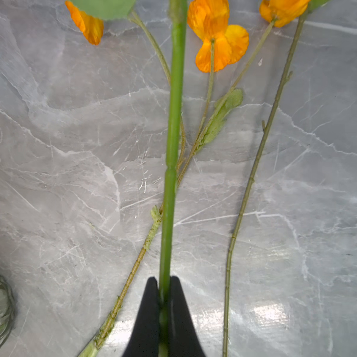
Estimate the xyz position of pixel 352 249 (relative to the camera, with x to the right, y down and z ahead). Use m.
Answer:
(0.159, 0.061, 0.199)

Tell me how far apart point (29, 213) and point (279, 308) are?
0.995ft

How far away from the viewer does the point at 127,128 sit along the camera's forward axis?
0.775 ft

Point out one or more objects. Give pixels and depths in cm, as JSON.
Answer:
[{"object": "table", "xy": [268, 312], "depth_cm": 20.5}]

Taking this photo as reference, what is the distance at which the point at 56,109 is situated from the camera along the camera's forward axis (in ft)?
0.827

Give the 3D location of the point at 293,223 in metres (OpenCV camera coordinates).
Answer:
(0.111, 0.041, 0.206)

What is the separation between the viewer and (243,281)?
0.209m

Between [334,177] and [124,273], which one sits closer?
[334,177]

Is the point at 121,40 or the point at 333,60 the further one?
the point at 121,40

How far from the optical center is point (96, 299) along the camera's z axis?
22.9 centimetres

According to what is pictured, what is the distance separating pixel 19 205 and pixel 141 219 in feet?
0.558

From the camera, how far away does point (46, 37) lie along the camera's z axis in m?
0.262

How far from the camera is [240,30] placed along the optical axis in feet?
0.697

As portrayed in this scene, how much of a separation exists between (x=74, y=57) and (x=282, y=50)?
252mm

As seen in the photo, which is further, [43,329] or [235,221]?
[43,329]

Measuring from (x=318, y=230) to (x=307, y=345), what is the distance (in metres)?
0.099

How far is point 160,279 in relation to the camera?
89 millimetres

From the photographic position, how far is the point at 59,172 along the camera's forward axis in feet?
0.806
